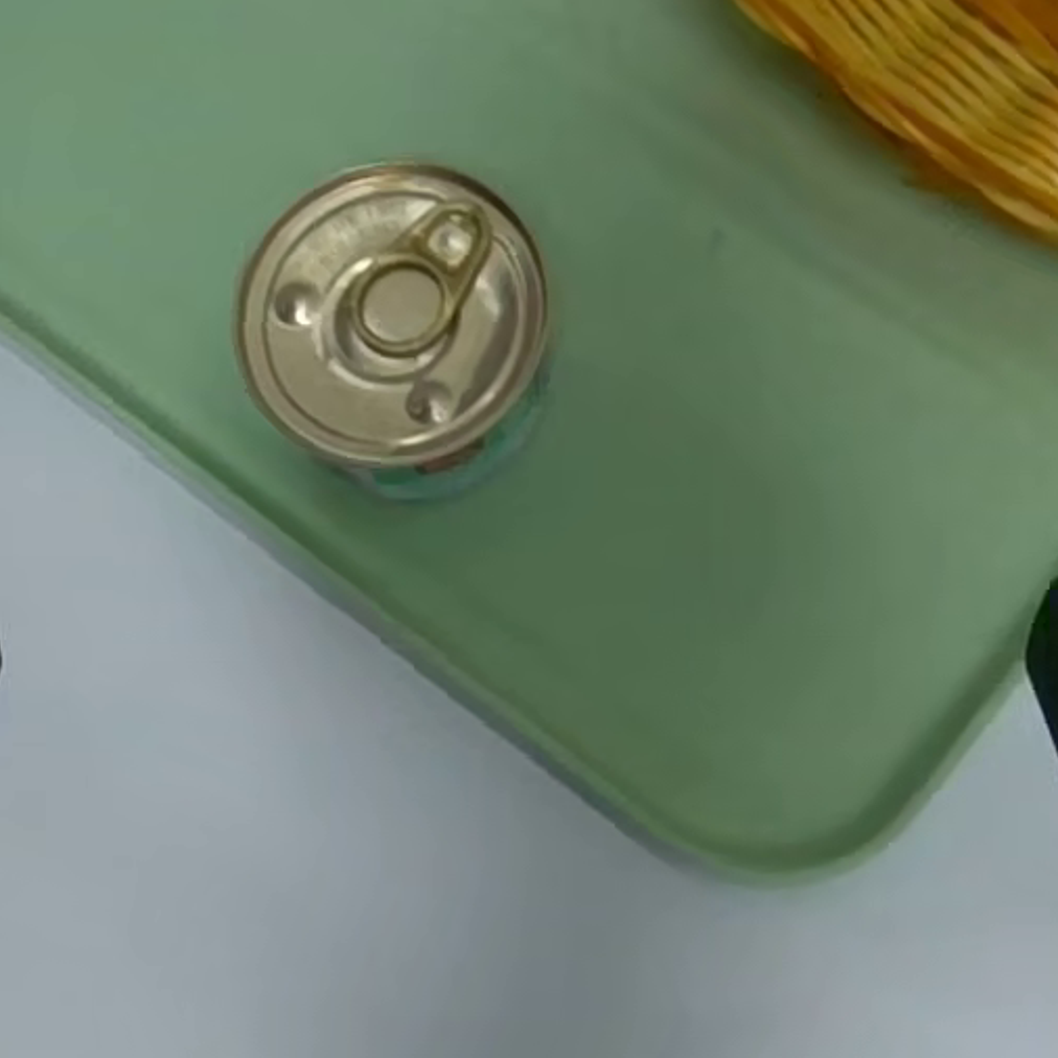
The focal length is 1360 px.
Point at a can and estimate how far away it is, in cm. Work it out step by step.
Location: (394, 279)
Opposite edges: (237, 331), (546, 331)
Apparent span = 546 - 237 = 309 px
True span: about 6.4 cm
Depth = focal length * true span / apparent span = 1360 * 6.4 / 309 = 28.2 cm
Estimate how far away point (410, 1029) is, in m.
0.294
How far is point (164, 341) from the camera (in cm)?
32.6
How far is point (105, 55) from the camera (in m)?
0.340
